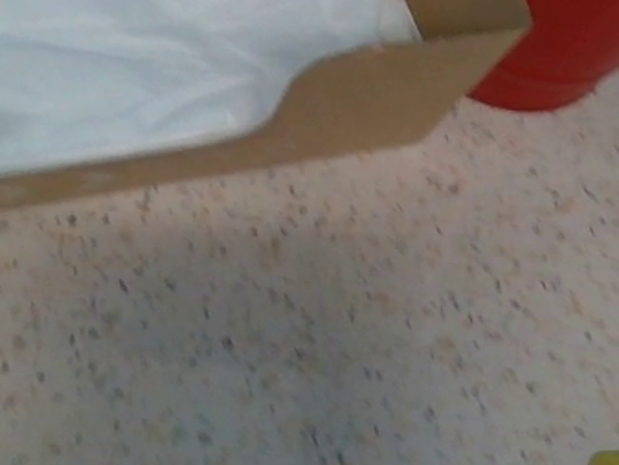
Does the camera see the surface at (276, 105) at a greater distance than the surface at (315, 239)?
no

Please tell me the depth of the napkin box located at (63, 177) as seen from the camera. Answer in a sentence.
The camera is separated from the napkin box located at (63, 177) by 0.171 meters.

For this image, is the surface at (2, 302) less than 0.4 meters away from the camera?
yes

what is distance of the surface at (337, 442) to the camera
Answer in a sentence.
Seen from the camera, the surface at (337, 442) lies at a depth of 0.185 meters.

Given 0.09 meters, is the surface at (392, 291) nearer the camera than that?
no

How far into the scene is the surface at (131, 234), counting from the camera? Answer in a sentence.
In camera coordinates, the surface at (131, 234) has a depth of 0.187 meters.

